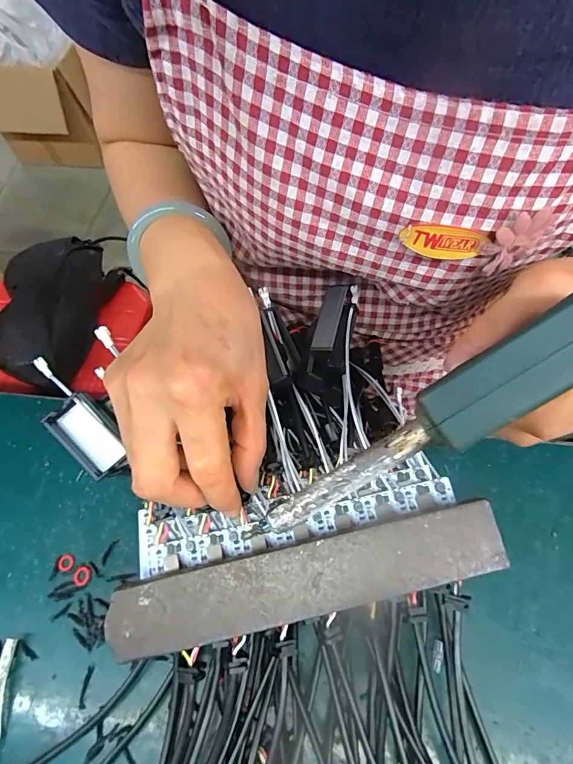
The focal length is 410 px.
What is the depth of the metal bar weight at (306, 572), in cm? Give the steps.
Endpoints: (103, 629), (500, 534)
Physical size ≈ 20.6 cm
Apparent size = sqrt((500 - 103)^2 + (629 - 534)^2) = 408 px
Distance from the camera = focal length * physical size / apparent size = 410 * 20.6 / 408 = 20.7 cm
